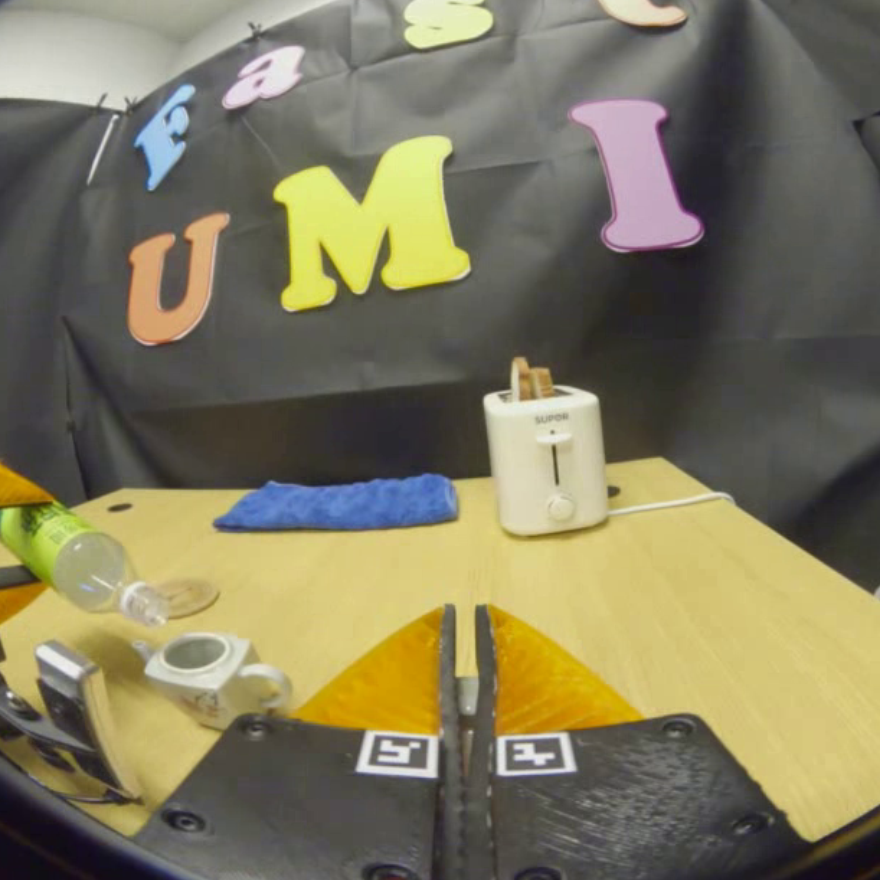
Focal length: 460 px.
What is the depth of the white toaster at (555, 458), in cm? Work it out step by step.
Actual size ~ 12.3 cm
Opposite edges: (491, 465), (604, 454)
Size in the image = sqrt((604 - 491)**2 + (465 - 454)**2) = 114 px
Depth = focal length * actual size / size in the image = 460 * 12.3 / 114 = 49.6 cm
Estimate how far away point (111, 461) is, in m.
0.889
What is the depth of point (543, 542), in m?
0.468
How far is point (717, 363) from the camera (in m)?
0.624
